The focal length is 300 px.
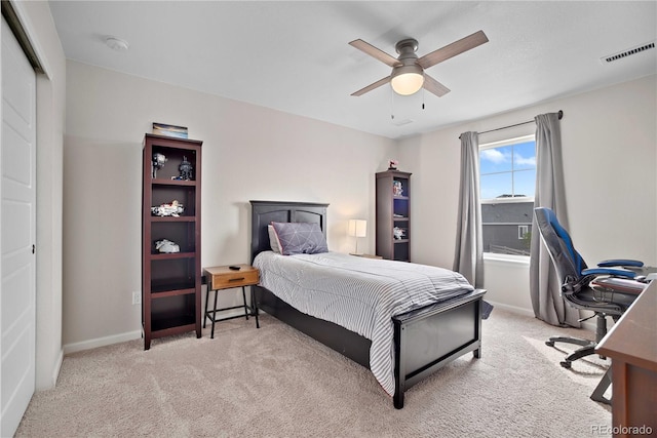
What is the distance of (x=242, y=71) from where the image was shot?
9.63 ft

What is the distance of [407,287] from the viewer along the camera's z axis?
82.4 inches

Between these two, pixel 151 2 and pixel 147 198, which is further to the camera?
pixel 147 198

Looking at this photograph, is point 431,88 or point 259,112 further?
point 259,112

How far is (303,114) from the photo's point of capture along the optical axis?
13.6 ft

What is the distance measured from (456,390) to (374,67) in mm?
2736

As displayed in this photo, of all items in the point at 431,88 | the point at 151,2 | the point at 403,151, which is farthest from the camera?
the point at 403,151

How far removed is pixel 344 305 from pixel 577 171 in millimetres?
3155

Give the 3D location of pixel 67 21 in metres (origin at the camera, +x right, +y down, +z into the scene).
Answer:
(-1.90, -1.44, 2.21)

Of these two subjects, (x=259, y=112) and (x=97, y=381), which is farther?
(x=259, y=112)

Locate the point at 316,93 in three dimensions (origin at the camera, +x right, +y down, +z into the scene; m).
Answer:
(-0.13, -1.43, 3.45)

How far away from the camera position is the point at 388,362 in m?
1.89

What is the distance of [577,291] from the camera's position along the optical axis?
251 centimetres

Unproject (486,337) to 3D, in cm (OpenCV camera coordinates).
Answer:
(158, 119, 303)

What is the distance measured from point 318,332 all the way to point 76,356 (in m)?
2.07

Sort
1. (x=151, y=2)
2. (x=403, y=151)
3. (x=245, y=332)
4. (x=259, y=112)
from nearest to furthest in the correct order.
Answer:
(x=151, y=2) < (x=245, y=332) < (x=259, y=112) < (x=403, y=151)

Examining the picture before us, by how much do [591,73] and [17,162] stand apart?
15.1 feet

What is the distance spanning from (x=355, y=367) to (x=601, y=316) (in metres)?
2.05

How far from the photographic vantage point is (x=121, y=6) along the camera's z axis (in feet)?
6.72

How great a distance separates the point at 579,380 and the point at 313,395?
196 cm

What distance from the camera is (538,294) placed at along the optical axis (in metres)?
3.59

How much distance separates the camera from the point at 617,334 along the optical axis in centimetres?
77

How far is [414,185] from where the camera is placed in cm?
513
